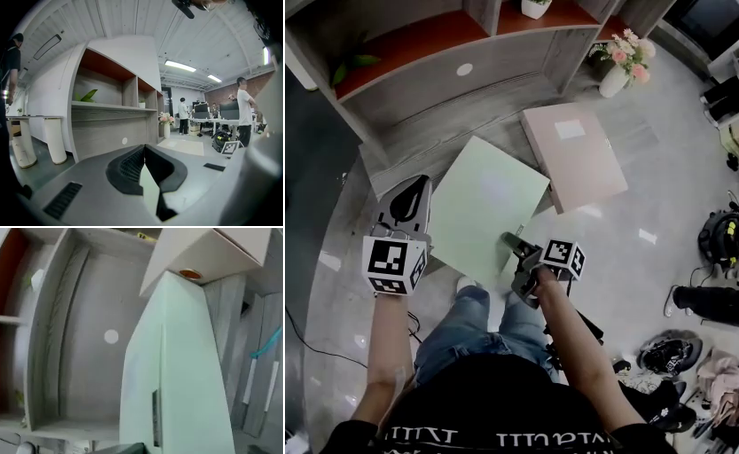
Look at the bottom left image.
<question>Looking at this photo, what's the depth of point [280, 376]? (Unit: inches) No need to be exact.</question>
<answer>around 20 in</answer>
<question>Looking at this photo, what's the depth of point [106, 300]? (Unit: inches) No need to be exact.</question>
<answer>around 22 in</answer>
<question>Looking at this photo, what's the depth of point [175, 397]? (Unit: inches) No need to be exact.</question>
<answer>around 3 in</answer>
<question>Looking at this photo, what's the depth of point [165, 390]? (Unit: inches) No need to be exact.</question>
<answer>around 3 in</answer>
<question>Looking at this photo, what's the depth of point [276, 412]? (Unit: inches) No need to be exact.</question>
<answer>around 18 in</answer>
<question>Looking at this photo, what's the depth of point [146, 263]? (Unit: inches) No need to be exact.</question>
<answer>around 22 in</answer>
